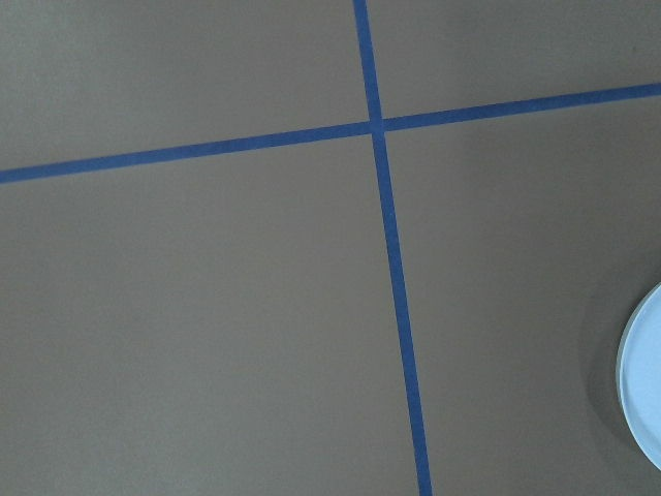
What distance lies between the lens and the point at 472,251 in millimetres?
367

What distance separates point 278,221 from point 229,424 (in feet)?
0.526

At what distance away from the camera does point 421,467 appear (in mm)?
371

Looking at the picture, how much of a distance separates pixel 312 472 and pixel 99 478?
165mm

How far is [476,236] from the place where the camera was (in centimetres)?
36.7

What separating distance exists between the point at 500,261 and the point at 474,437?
0.137 metres

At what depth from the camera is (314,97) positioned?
1.196 ft

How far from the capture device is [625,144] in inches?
14.36

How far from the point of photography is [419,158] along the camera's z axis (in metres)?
0.365

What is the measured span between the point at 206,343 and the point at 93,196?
141 mm

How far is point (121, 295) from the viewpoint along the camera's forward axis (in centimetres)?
36.8

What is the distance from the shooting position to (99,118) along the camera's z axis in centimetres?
36.5

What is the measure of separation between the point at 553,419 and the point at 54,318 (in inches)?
15.42

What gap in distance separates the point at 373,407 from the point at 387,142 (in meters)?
0.204

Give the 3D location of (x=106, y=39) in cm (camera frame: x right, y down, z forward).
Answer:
(-17.0, -16.0, 36.3)

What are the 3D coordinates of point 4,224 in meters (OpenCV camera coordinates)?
(-0.250, -0.020, 0.367)

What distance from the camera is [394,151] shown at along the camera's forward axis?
1.199ft

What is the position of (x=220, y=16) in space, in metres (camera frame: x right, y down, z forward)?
(-0.084, -0.178, 0.363)
